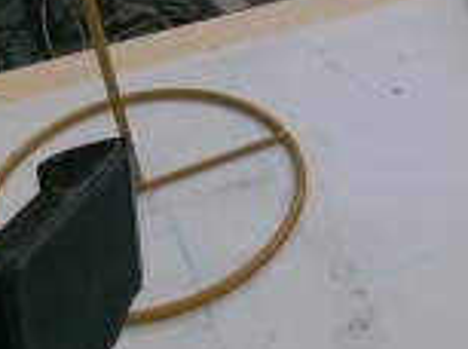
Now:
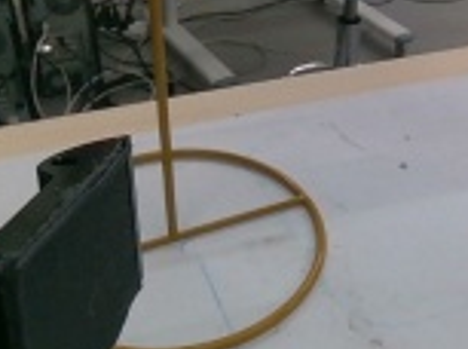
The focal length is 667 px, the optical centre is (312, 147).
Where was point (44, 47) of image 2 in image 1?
out of view
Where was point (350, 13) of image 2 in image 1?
out of view
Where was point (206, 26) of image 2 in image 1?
out of view
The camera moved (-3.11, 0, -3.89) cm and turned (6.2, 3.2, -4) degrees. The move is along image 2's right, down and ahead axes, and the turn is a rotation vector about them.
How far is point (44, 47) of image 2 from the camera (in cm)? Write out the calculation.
In image 1: out of view, so can't triangulate
Estimated depth ≈ 154.0 cm
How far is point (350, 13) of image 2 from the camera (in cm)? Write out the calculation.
In image 1: out of view, so can't triangulate
Estimated depth ≈ 136.5 cm
